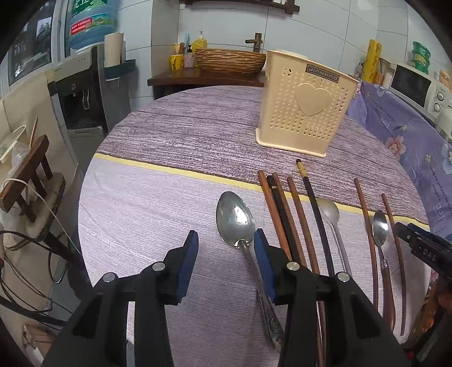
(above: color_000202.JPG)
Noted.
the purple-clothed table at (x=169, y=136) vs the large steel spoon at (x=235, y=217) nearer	The large steel spoon.
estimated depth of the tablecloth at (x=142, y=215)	16.7 centimetres.
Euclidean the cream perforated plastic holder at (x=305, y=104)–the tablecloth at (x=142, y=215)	25.6 centimetres.
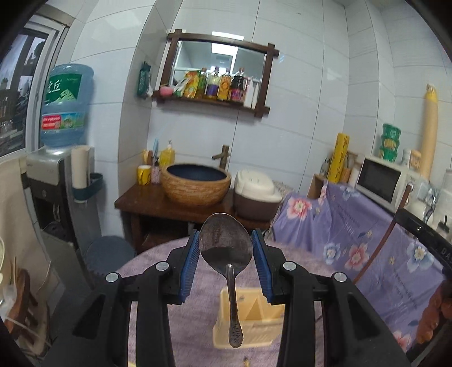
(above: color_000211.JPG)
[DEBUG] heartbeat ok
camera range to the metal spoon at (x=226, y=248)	11.0 centimetres.
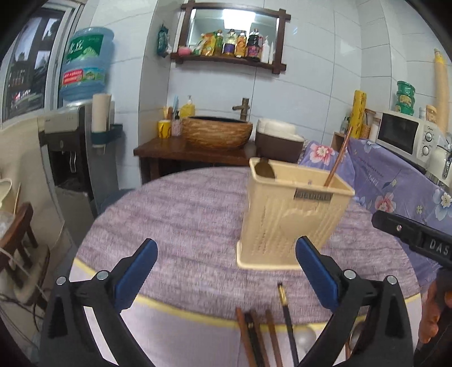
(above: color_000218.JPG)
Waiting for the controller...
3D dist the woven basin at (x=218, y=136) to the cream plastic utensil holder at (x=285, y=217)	63.3 centimetres.
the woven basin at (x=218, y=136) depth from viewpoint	75.8 centimetres.
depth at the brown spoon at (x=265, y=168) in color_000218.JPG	23.5 centimetres.
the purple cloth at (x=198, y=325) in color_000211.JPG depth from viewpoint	29.9 centimetres.
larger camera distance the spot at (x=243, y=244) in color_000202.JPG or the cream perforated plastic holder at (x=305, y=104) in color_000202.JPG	The cream perforated plastic holder at (x=305, y=104) in color_000202.JPG.
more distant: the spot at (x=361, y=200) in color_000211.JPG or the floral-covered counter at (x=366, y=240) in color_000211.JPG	The spot at (x=361, y=200) in color_000211.JPG.
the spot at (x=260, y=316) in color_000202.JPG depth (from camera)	11.1 centimetres.
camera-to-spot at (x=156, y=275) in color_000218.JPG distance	21.6 centimetres.
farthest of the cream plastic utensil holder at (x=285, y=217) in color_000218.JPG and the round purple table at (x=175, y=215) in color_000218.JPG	The round purple table.
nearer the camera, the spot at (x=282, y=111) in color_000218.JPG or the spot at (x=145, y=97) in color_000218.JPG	The spot at (x=145, y=97) in color_000218.JPG.
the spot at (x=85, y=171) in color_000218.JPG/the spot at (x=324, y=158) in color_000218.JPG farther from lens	The spot at (x=324, y=158) in color_000218.JPG.
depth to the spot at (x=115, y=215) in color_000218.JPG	31.2 centimetres.
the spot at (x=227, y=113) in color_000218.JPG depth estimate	110.2 centimetres.
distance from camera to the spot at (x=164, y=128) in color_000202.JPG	29.2 centimetres.
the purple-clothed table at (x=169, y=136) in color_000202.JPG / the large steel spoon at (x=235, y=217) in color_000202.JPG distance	18.9 centimetres.
